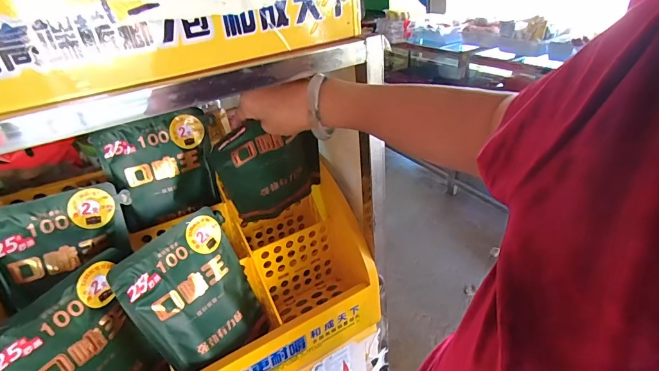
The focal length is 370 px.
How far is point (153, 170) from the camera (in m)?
0.558
